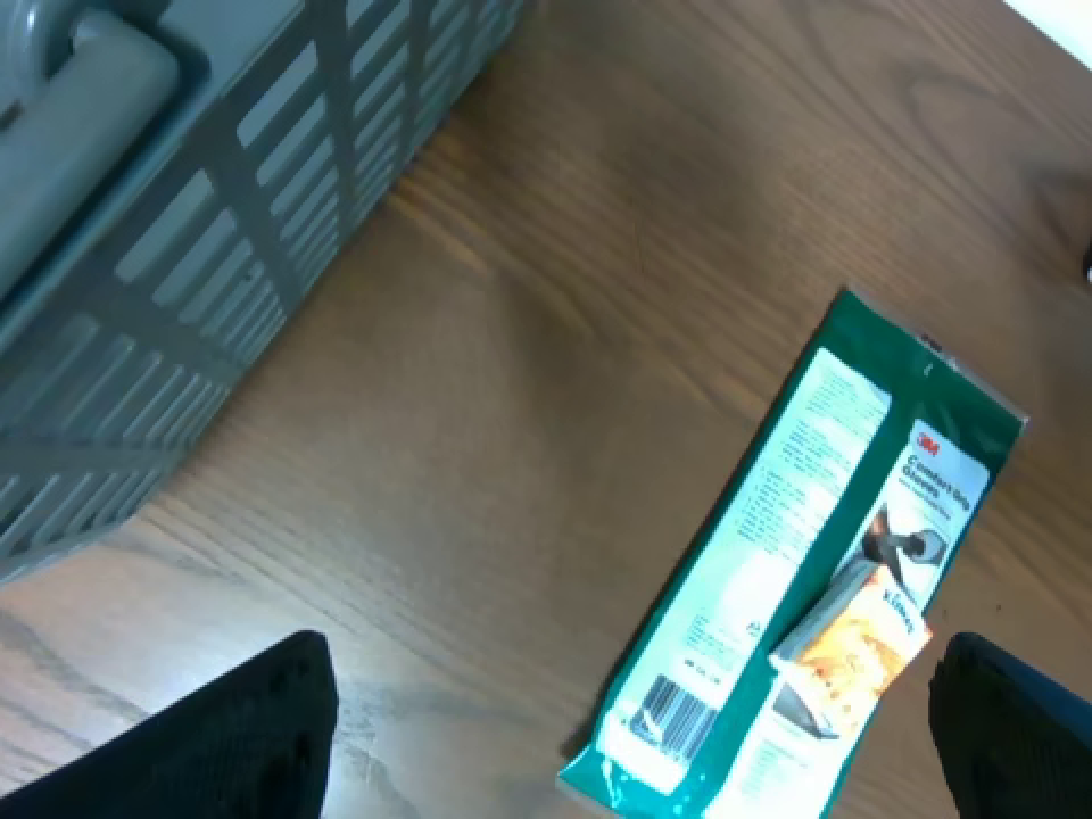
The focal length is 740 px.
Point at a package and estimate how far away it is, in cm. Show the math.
Pixel: (856, 487)
Edge pixels: (699, 533), (910, 655)
Apparent size = √((910 - 699)² + (655 - 533)²) = 244 px
True size ≈ 12.2 cm
Depth = focal length · true size / apparent size = 740 · 12.2 / 244 = 37.0 cm
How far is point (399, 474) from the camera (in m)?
0.351
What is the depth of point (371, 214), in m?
0.361
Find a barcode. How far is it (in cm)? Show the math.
Pixel: (674, 717)
Edge pixels: (644, 701), (703, 741)
Apparent size = √((703 - 644)² + (741 - 701)²) = 71 px
True size ≈ 3.5 cm
Depth = focal length · true size / apparent size = 740 · 3.5 / 71 = 36.5 cm
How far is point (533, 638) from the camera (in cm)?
36.1
